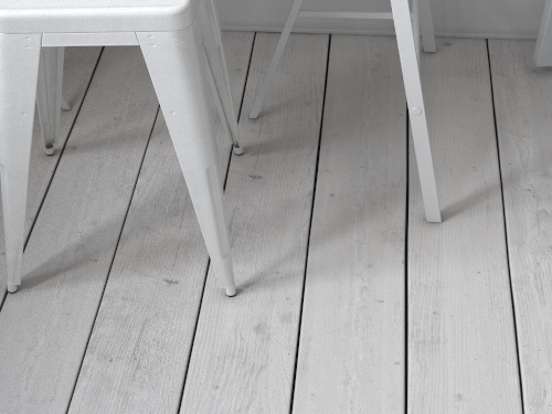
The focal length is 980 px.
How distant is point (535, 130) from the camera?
205 cm

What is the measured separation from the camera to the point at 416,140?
5.64 feet

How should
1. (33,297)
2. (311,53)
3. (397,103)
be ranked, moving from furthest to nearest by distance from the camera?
1. (311,53)
2. (397,103)
3. (33,297)

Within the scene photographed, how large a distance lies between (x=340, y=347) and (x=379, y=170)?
461mm

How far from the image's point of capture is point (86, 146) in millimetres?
2011

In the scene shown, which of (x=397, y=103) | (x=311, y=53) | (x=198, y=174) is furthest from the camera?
(x=311, y=53)

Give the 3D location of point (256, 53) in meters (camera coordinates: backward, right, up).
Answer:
(-2.26, -0.05, 0.35)

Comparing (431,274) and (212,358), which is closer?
(212,358)

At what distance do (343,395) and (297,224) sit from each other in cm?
40

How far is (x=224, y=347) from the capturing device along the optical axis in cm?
161

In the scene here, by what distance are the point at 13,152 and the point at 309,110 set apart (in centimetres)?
76

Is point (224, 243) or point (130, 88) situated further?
point (130, 88)

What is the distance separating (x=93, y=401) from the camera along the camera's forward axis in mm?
1521

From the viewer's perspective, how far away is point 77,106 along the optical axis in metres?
2.12

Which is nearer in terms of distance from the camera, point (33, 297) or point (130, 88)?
point (33, 297)

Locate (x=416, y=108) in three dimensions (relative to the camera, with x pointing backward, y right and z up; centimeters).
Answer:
(-167, 23, 16)

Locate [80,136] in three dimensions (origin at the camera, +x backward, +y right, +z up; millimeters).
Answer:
(-2036, -411, 149)

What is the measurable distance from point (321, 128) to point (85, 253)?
1.97 ft

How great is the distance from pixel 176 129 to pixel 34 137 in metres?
0.64

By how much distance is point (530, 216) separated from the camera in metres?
1.85

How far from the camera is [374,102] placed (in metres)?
2.12

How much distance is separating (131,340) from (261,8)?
993 millimetres

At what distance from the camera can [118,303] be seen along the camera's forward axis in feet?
5.52
